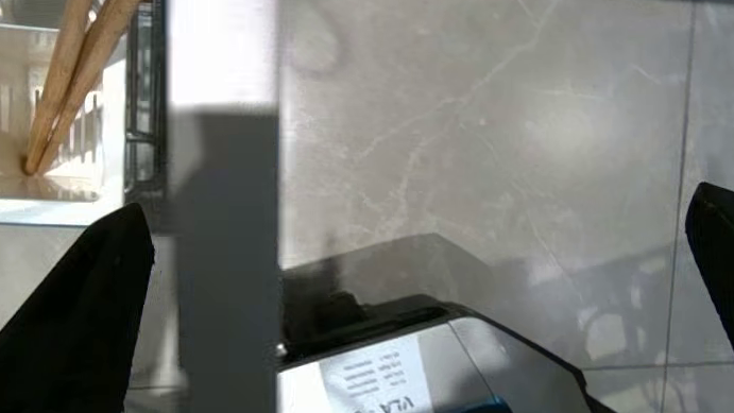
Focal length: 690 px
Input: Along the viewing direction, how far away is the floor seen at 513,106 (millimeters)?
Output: About 962 mm
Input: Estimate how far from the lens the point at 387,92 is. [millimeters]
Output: About 923 mm
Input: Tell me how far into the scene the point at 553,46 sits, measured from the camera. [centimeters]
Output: About 96.7 cm
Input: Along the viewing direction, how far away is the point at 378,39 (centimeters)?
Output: About 91.3 cm
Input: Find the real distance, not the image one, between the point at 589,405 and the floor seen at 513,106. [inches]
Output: About 16.3 in
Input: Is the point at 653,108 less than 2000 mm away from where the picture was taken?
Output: Yes
